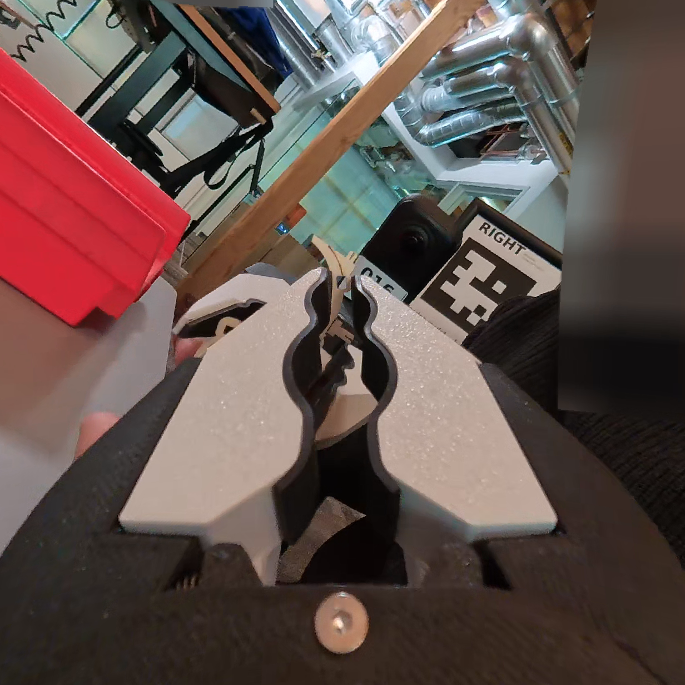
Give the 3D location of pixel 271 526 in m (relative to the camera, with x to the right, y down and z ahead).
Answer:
(-0.011, 0.028, 0.071)

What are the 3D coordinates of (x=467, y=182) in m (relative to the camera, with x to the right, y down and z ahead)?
(1.141, -1.466, 3.969)

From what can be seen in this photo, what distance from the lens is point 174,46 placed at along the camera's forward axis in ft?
4.798

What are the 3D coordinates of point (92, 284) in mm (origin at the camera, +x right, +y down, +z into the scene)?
(-180, -43, 326)

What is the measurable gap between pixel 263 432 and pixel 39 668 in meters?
0.039

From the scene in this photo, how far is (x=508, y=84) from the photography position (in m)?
2.531

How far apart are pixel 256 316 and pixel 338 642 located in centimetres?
7.3

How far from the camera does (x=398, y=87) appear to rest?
9.061 feet

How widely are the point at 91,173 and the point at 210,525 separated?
30.7cm

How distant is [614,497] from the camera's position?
0.069 m

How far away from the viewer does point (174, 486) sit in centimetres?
7.1

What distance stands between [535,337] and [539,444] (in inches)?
11.89

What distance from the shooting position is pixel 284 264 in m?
4.613

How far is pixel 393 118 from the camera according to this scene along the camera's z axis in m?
4.150

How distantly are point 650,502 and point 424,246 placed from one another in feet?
0.588

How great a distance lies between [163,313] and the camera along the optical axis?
0.518m

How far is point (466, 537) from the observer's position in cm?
6.5
